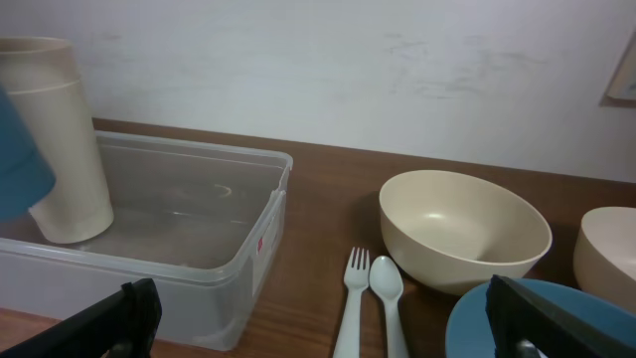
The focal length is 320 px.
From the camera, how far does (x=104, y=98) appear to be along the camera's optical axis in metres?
0.69

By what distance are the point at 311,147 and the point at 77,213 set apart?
1.279 feet

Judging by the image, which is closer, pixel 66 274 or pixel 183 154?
pixel 66 274

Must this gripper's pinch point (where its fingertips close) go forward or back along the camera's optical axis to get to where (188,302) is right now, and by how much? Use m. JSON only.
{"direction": "forward", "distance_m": 0.127}

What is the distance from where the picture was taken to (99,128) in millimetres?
661

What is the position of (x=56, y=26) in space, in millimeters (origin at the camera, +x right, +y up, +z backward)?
(-510, 298, -629)

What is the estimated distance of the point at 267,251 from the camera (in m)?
0.31

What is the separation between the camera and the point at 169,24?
1.919ft

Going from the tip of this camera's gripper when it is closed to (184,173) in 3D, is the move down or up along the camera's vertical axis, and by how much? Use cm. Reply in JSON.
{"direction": "up", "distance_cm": 4.0}

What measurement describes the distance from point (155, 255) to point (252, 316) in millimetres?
138

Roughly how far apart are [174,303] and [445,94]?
514 millimetres

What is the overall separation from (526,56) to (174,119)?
25.83 inches

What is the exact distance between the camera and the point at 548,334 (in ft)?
0.23

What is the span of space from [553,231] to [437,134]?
0.24 m

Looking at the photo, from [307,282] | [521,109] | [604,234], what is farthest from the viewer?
[521,109]

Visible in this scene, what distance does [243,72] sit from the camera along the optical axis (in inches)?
23.66

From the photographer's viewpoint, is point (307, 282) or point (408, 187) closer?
point (307, 282)

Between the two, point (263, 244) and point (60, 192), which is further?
point (60, 192)

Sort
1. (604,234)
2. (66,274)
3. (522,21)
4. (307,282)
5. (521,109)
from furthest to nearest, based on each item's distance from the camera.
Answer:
(521,109)
(522,21)
(604,234)
(307,282)
(66,274)

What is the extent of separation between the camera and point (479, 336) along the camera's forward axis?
0.765 feet

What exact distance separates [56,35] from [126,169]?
467mm

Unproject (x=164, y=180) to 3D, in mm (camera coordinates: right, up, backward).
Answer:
(-184, -3, -392)

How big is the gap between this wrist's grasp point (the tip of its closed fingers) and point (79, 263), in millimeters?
199

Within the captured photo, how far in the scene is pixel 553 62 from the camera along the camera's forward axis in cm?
49.8

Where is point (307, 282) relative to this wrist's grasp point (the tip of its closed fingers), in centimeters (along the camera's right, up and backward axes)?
(-0.7, -7.1, -22.9)

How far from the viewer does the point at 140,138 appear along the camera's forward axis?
376 millimetres

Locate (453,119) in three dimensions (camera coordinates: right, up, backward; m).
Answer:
(0.245, 0.103, -0.569)
